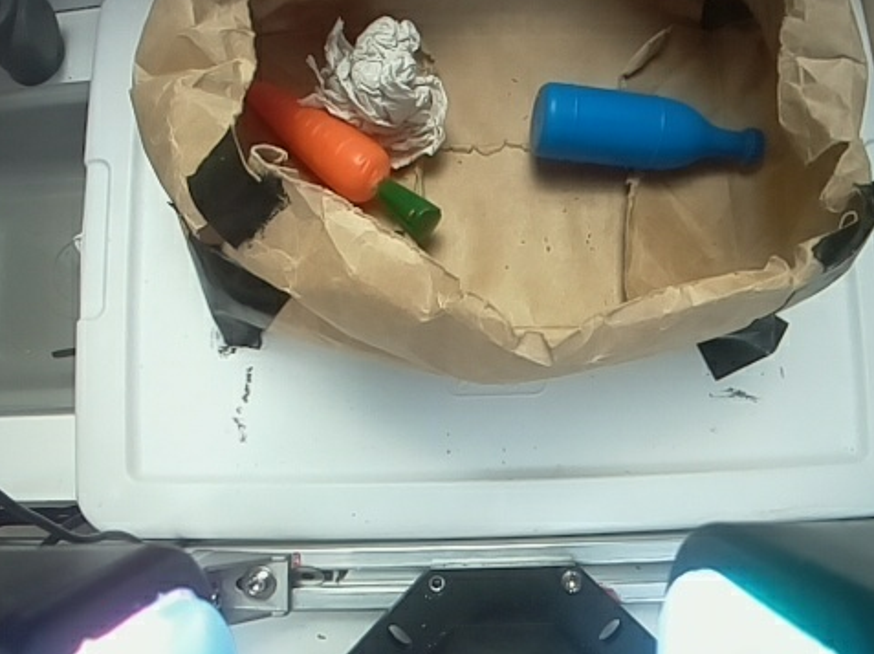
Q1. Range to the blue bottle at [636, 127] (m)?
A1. about 0.268 m

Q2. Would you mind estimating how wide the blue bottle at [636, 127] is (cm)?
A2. about 3.3 cm

